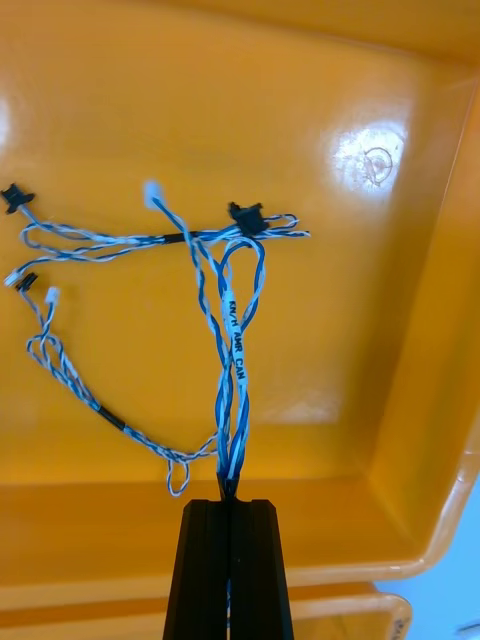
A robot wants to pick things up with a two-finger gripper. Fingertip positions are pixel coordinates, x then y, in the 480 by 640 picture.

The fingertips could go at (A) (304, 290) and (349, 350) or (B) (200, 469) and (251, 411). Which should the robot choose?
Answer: B

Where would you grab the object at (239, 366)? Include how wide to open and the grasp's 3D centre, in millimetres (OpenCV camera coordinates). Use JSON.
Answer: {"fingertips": [[198, 351], [266, 338]], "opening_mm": 41, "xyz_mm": [1, 15, 232]}

